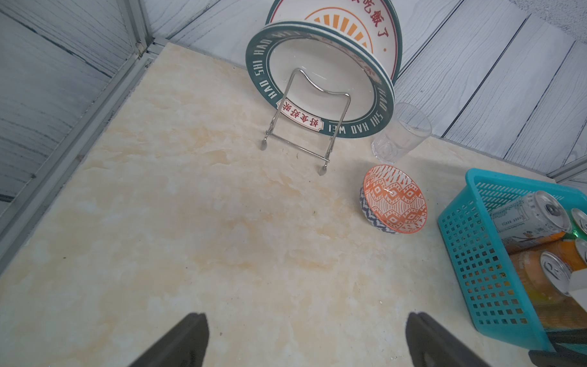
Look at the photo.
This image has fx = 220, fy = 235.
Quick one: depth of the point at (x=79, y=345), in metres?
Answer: 0.203
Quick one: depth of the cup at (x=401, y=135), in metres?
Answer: 0.385
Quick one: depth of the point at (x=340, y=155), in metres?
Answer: 0.422
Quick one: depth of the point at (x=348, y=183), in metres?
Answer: 0.392
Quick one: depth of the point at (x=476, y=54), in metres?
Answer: 0.433
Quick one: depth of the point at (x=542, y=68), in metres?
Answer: 0.439
